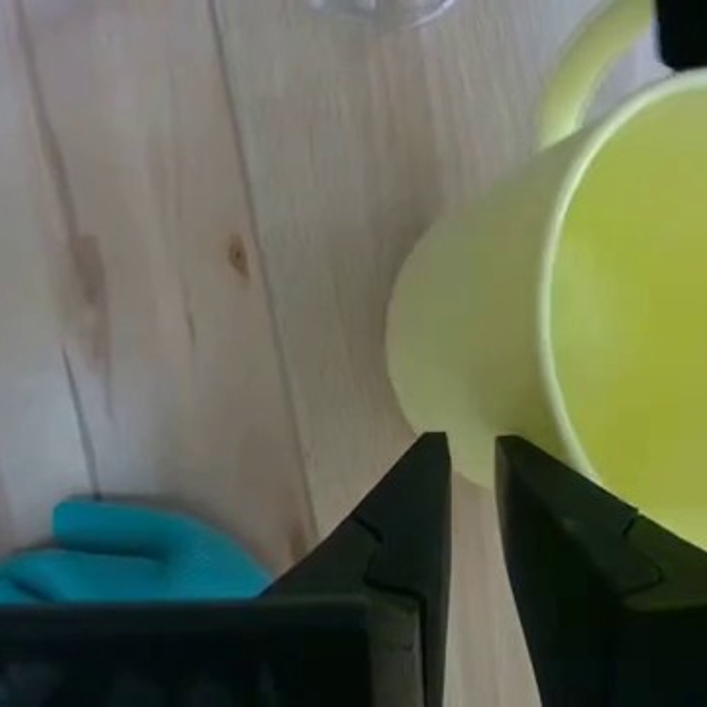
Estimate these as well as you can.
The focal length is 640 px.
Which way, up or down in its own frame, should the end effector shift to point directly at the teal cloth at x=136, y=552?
down
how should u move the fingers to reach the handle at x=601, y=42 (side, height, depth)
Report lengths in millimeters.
right by 24mm, up by 69mm and forward by 43mm
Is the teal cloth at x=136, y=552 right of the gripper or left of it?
left
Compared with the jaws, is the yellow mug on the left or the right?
right
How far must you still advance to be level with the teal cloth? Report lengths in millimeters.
118mm
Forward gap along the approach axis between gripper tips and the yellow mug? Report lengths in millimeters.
59mm
